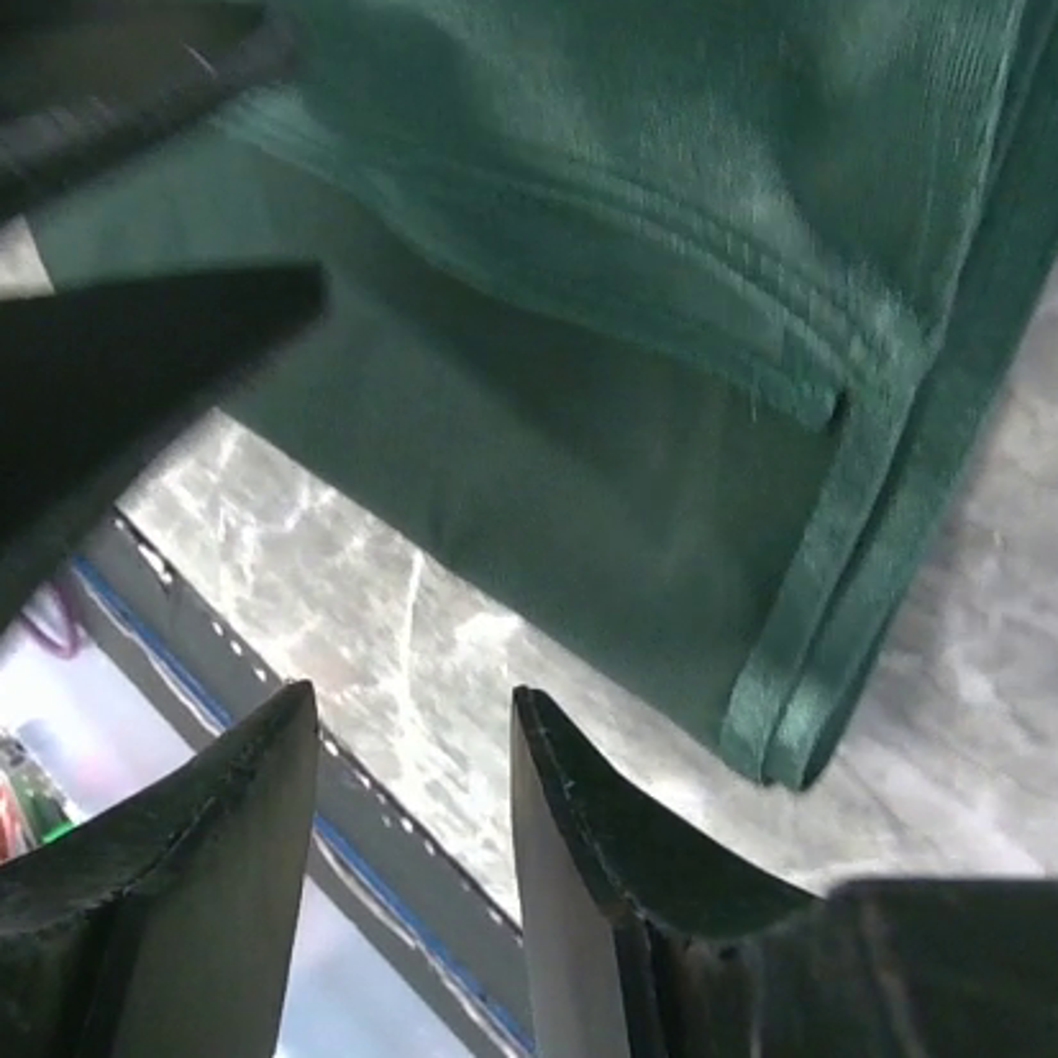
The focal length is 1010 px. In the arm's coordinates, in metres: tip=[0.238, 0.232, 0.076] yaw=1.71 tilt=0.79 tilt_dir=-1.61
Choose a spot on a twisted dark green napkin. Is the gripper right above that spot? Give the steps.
Twisted dark green napkin: at (690, 252)
Going straight down, the gripper lands at: (635, 542)
Gap right in the picture ≈ 0.000 m
Gap up in the picture ≈ 0.052 m
Picture right, in the arm's axes = (cos(yaw), sin(yaw)) = (cos(1.71), sin(1.71)) = (-0.139, 0.990)
Picture up, in the arm's axes = (-sin(yaw), cos(yaw)) = (-0.990, -0.139)
Move = gap right * picture right + gap up * picture up = 0.000 * (-0.139, 0.990) + 0.052 * (-0.990, -0.139) = (-0.051, -0.007) m
Goal = tip + move = (0.238, 0.232) + (-0.051, -0.007) = (0.187, 0.225) m
Length of the move = sqrt((-0.051)^2 + (-0.007)^2) = 0.051 m
Lined up (within 0.02 m)? 0.051 >= 0.02, so no
